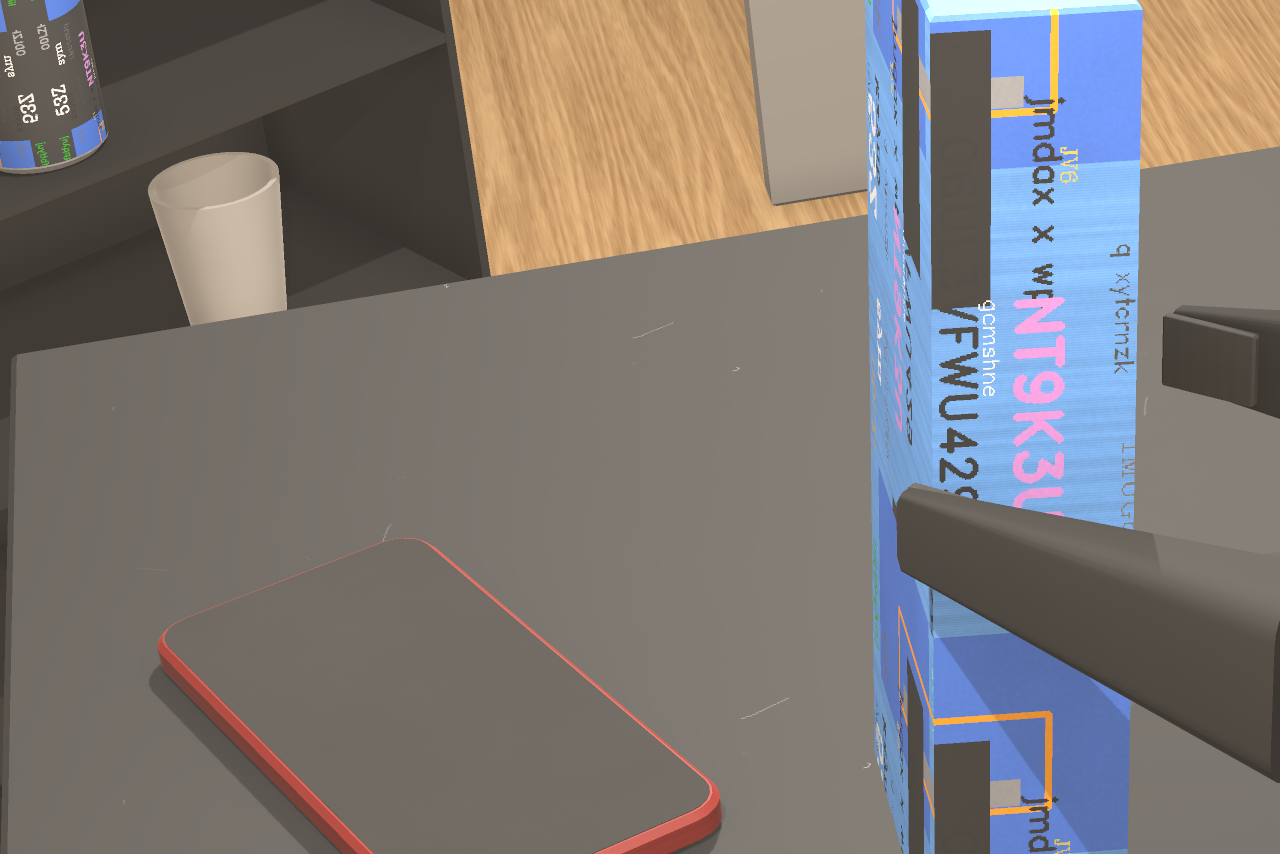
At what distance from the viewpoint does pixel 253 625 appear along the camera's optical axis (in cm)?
96.6

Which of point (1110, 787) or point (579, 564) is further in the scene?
point (579, 564)

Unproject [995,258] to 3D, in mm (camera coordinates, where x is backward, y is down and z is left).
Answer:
(-665, -28, -59)

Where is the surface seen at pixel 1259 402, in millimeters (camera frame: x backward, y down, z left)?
(-741, -5, -115)

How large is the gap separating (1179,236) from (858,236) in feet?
0.30

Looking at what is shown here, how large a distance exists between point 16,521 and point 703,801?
249 mm

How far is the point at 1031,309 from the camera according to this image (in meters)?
0.67

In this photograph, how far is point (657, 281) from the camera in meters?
1.12

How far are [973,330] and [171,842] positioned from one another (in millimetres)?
304

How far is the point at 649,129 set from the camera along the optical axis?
3.38 m

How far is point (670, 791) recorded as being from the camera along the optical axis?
882mm

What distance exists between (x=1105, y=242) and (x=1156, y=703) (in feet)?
0.26

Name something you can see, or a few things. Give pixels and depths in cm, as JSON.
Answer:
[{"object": "phone", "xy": [431, 717], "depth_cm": 92.0}]

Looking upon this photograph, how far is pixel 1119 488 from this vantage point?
0.69 meters

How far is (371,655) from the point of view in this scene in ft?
3.11

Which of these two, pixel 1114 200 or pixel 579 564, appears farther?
pixel 579 564

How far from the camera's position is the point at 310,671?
944 millimetres

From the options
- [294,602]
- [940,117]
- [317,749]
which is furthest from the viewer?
[294,602]
